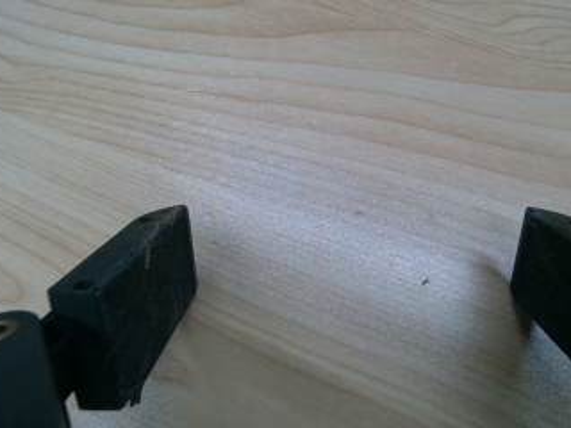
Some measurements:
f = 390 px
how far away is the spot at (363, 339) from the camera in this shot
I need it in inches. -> 3.6 inches.
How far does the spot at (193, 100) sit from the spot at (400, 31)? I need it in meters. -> 0.079 meters.
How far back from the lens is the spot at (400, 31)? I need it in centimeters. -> 13.9 centimeters.
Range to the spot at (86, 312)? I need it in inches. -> 2.3 inches.
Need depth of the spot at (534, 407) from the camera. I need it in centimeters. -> 8.2 centimeters.
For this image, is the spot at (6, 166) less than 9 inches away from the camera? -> Yes.
